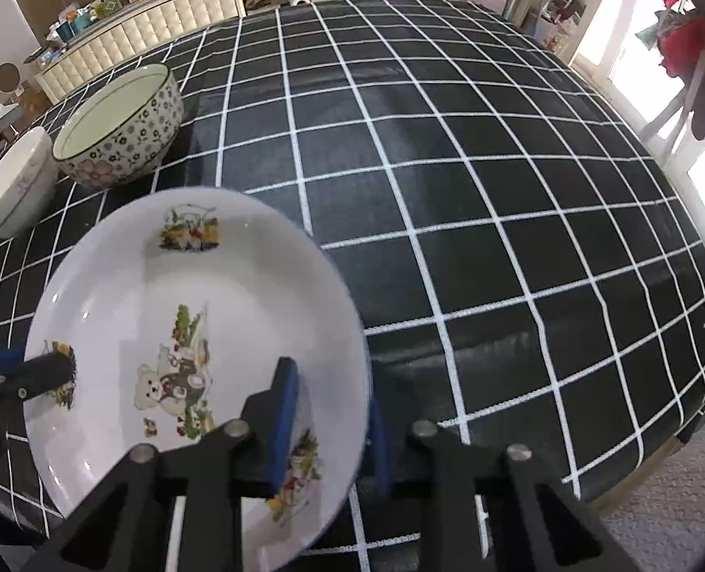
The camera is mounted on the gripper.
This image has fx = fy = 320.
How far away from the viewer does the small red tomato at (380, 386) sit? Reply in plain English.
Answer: I can't find the small red tomato in this picture.
Distance between the surface at (381, 228) and the surface at (138, 392) please
Reply in plain English.
Answer: It comes to 0.153 m.
does the camera sit more than 0.35 m from the desk at (485, 194)
Answer: Nope
Compute the depth of the surface at (303, 28) in camera coordinates. Reply in plain English.
Answer: About 0.281 m.
